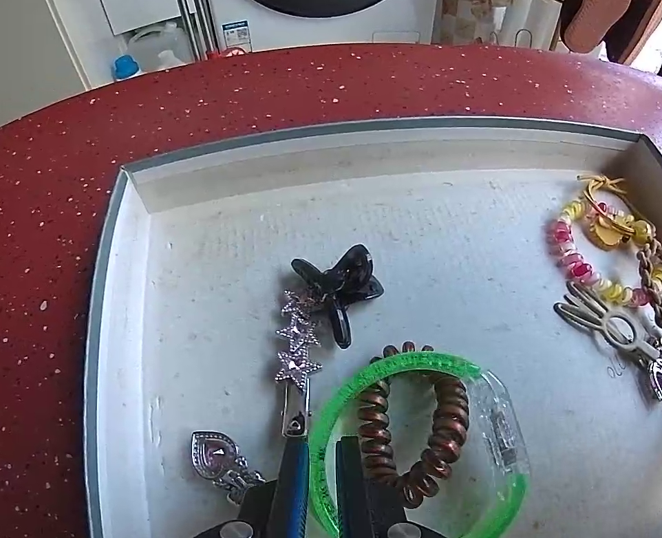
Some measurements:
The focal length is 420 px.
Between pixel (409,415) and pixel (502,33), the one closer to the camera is pixel (409,415).
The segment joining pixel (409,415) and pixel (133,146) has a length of 22.2 centimeters.
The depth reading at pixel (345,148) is 19.2 centimeters.
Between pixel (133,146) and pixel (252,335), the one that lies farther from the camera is pixel (133,146).
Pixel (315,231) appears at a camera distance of 19.1 centimeters.
